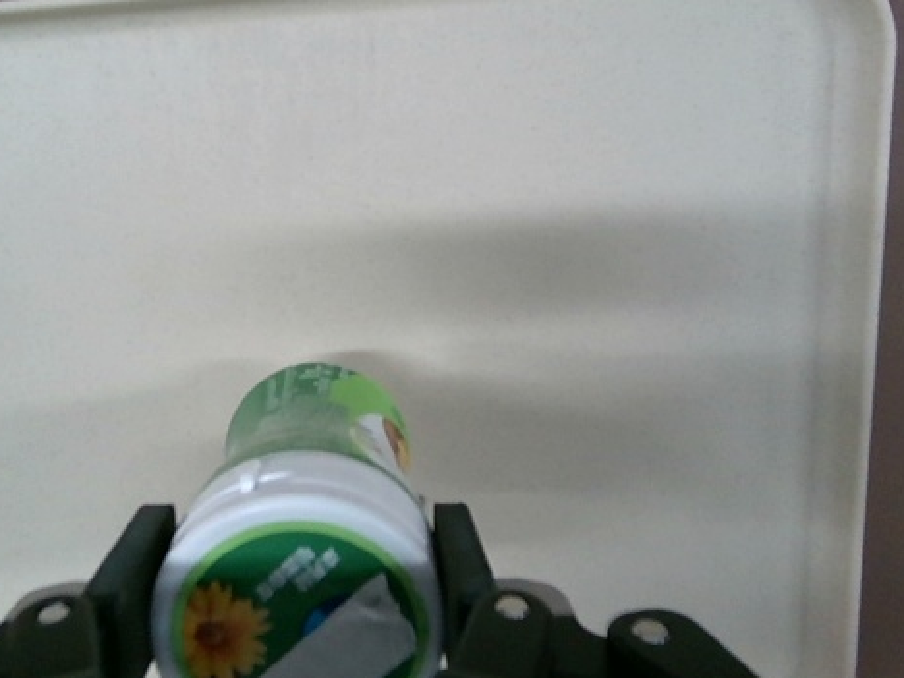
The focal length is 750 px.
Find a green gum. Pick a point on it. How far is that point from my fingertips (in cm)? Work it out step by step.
Where the fingertips would meet: at (306, 531), depth ≈ 15.5 cm
Green gum: at (298, 588), depth ≈ 13.0 cm
Forward = object depth - fingertip depth = 13.0 - 15.5 = -2.5 cm
Right of the fingertips ≈ 0.0 cm
Down from the fingertips ≈ 0.1 cm
Total distance = √(forward² + right² + down²) = √((-2.5)² + 0.0² + 0.1²) = 2.5 cm
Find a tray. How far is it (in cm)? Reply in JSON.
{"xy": [655, 157], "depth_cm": 22.8}
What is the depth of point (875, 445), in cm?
24.6
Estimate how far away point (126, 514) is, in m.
0.257
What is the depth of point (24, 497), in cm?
25.7
